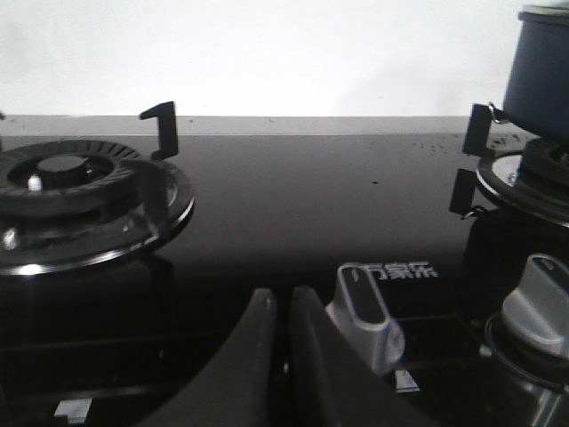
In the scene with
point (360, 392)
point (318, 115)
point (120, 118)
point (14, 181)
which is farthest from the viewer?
point (318, 115)

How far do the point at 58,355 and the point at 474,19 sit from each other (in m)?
0.59

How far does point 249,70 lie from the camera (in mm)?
566

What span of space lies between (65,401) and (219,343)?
0.224 ft

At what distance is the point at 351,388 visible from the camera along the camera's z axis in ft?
0.21

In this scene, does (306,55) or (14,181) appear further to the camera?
(306,55)

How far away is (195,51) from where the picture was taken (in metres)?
0.55

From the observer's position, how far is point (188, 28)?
20.97 inches

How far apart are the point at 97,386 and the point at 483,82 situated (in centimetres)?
60.8

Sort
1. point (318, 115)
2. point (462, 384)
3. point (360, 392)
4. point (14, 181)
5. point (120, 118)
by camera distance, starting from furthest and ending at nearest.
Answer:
point (318, 115)
point (120, 118)
point (14, 181)
point (462, 384)
point (360, 392)

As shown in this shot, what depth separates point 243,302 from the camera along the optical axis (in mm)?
243

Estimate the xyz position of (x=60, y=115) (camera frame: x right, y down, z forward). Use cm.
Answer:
(-28.2, -10.1, 55.5)

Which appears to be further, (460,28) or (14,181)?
(460,28)

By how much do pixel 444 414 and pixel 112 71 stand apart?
1.686 ft

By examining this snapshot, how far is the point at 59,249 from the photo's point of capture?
26.8cm

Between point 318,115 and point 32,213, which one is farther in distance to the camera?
point 318,115

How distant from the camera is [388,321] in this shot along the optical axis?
0.584 ft

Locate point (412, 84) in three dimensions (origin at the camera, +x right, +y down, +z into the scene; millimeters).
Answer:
(177, -153, 608)

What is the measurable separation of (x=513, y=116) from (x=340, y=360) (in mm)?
360

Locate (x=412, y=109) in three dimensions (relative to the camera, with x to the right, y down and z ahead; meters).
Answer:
(0.181, -0.122, 0.626)

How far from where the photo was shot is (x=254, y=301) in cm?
10.5

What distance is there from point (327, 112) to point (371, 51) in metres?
0.10

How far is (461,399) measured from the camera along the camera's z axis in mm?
191
